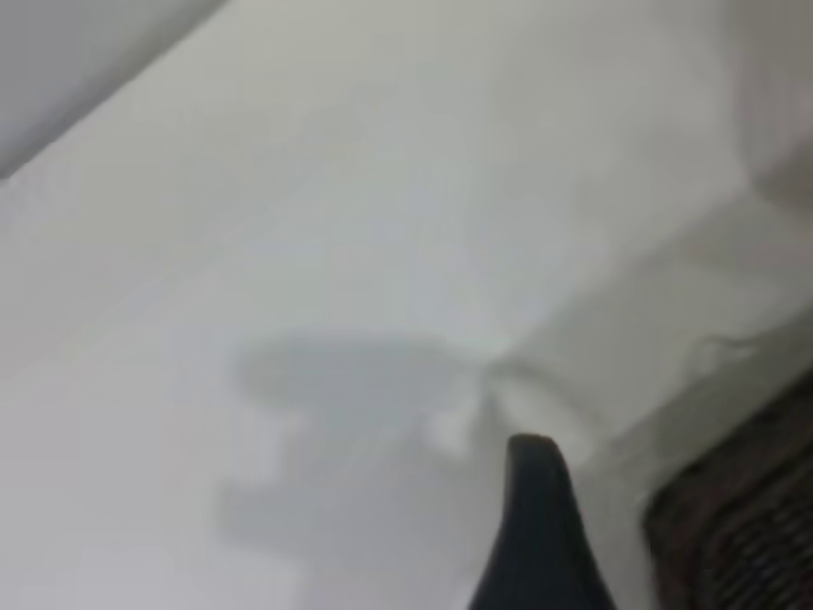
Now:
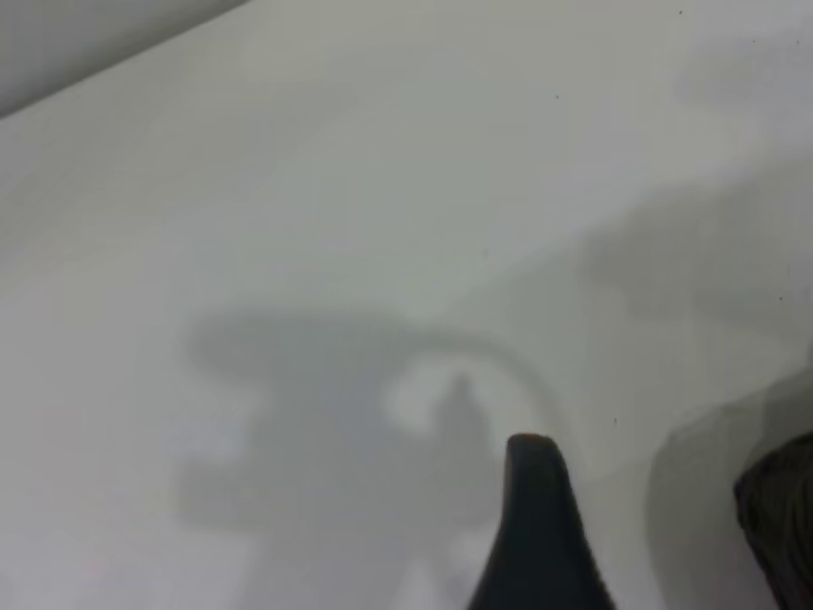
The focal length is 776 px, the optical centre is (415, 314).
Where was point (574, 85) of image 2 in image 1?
[409, 143]
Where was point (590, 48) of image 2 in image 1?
[418, 104]
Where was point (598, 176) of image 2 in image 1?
[449, 229]
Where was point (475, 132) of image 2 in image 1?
[318, 209]
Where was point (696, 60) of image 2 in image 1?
[526, 94]
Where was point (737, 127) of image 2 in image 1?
[578, 154]
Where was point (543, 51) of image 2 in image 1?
[371, 115]
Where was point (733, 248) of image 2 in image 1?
[595, 276]
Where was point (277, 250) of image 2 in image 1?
[137, 368]
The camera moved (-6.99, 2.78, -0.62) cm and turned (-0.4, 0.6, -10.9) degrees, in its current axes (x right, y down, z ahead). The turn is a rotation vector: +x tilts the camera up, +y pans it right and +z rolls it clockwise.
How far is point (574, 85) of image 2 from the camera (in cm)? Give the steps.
Same point in image 1: (409, 143)
Lens distortion: small
Corrected for the turn = (409, 143) rotated by (0.4, -0.6, 10.9) degrees = (434, 139)
Shift in x = 434 - 574 = -140 px
Pixels from centre = 434 - 415 = 19 px
Depth = (focal length * move right - pixels from centre * move ahead) / shift = (776 * (-6.99) - 19 * (-0.62)) / (-140) = (-5424.24 - (-11.78)) / (-140) = -5412.46 / (-140) = 38.7 cm
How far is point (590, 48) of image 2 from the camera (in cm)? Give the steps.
Same point in image 1: (418, 104)
Lens distortion: small
Corrected for the turn = (418, 104) rotated by (0.4, -0.6, 10.9) degrees = (450, 102)
Shift in x = 450 - 590 = -140 px
Pixels from centre = 450 - 415 = 35 px
Depth = (focal length * move right - pixels from centre * move ahead) / shift = (776 * (-6.99) - 35 * (-0.62)) / (-140) = (-5424.24 - (-21.7)) / (-140) = -5402.54 / (-140) = 38.6 cm
